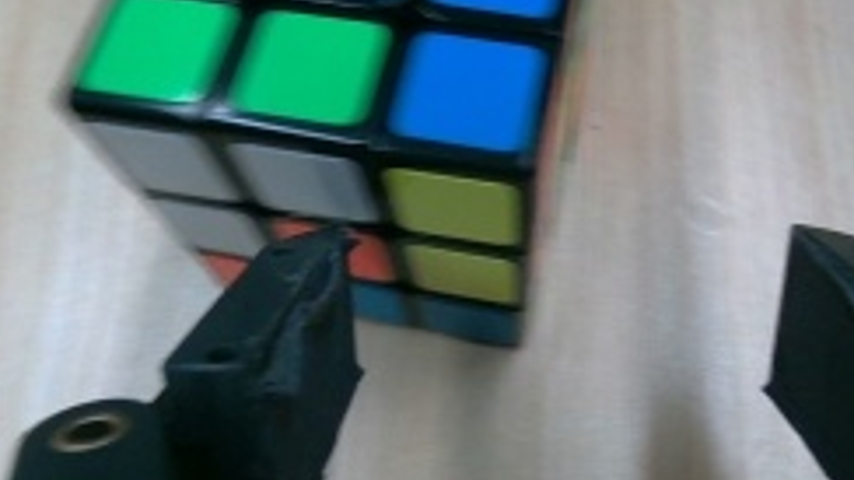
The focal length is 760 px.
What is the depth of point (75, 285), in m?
0.14
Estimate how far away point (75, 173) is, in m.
0.15
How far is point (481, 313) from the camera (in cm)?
12.0
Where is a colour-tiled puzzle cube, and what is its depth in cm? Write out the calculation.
Location: (316, 85)
Endpoints: (82, 60), (558, 114)
Span in pixels = sqrt((558 - 82)**2 + (114 - 60)**2) = 479 px
Physical span ~ 5.6 cm
Depth = focal length * physical span / span in pixels = 760 * 5.6 / 479 = 8.9 cm
